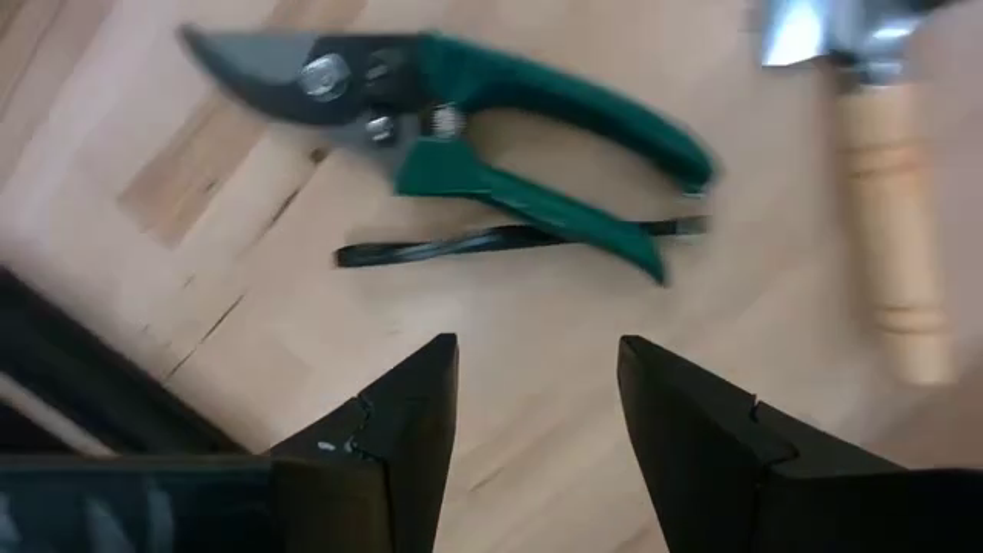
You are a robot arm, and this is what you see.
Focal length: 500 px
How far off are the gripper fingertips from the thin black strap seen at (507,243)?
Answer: 6.4 centimetres
